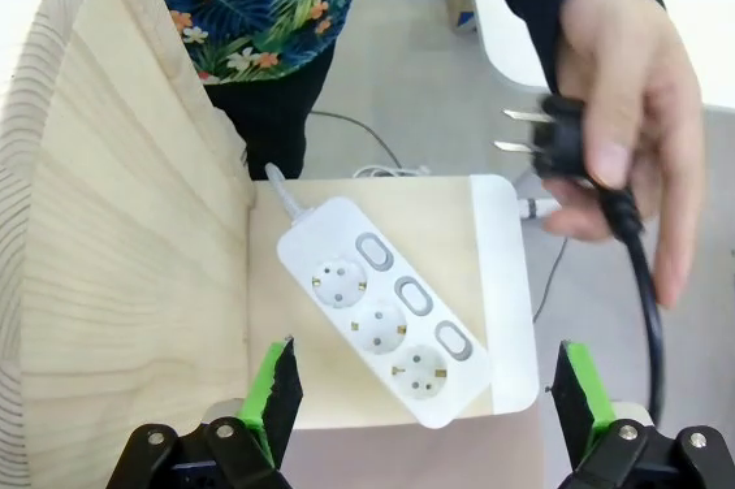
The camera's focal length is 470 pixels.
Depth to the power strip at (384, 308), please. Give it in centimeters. 32.2 centimeters
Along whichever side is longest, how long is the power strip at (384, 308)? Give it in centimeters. 17.8 centimeters
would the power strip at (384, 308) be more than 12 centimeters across no
